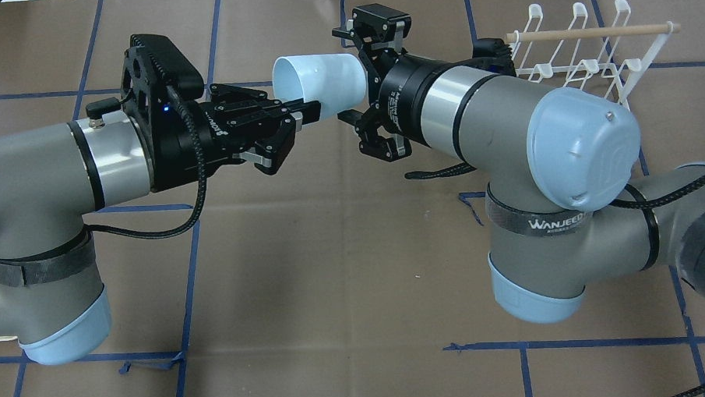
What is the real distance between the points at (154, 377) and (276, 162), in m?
0.457
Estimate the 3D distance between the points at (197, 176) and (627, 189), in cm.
35.8
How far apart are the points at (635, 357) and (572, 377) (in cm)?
9.6
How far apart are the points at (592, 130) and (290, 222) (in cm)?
58.6
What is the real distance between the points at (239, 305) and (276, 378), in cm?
12.4
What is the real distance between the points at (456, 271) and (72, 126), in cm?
57.9
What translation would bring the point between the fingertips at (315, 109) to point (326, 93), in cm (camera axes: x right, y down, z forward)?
1.1, -1.6, 0.1
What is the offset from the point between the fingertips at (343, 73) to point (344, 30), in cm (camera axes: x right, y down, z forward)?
0.1, -3.5, -4.0
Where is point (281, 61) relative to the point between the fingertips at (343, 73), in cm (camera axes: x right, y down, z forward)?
-6.6, -0.9, -1.9
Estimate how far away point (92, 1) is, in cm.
110.3
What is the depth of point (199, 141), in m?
0.463
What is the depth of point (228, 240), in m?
0.867
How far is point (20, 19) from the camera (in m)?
1.090
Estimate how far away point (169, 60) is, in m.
0.415
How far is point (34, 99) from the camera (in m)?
1.005
